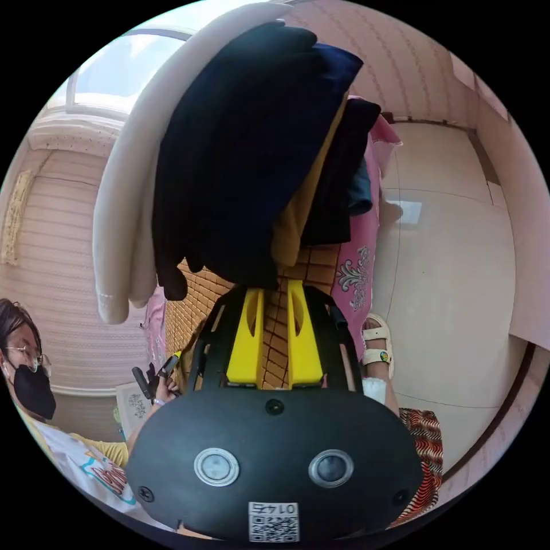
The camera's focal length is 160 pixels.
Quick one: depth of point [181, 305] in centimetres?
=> 53.1 centimeters
